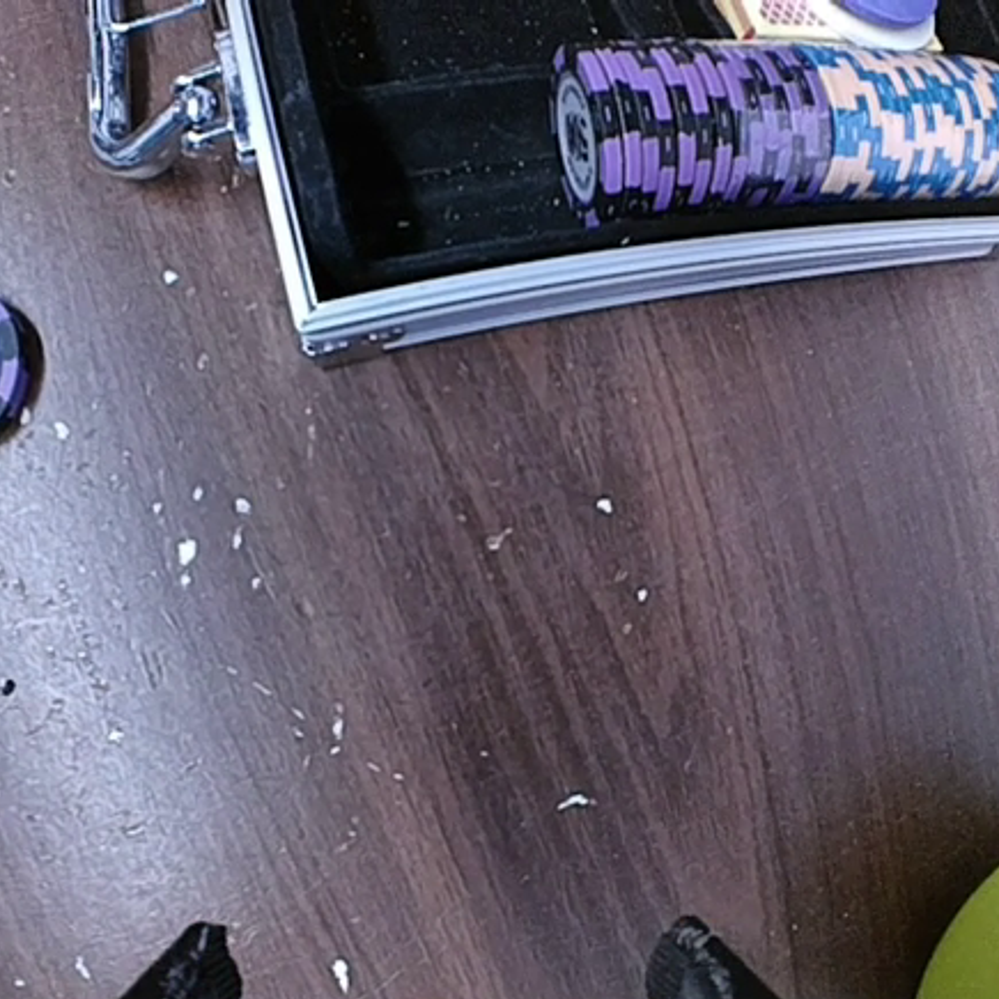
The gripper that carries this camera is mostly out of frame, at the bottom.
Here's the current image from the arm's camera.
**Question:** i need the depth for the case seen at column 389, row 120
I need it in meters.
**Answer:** Approximately 0.150 m.

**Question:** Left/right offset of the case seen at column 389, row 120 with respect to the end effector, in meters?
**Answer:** Left 0.012 m.

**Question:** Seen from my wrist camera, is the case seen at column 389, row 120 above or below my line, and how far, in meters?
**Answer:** Up 0.110 m.

